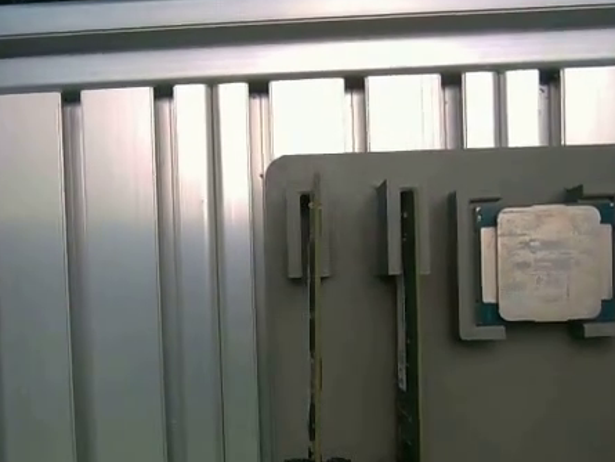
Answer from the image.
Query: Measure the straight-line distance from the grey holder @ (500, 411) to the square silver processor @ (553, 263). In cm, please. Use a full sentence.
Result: The grey holder @ (500, 411) and the square silver processor @ (553, 263) sit about 6.2 cm from each other.
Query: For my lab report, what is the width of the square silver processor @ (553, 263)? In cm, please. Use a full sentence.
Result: The square silver processor @ (553, 263) is approximately 3.9 cm in width.
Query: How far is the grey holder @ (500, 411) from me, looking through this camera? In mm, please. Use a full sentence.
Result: In camera coordinates, the grey holder @ (500, 411) has a depth of 218 mm.
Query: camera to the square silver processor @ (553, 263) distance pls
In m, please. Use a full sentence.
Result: Measured from the camera, the square silver processor @ (553, 263) is 0.203 m away.
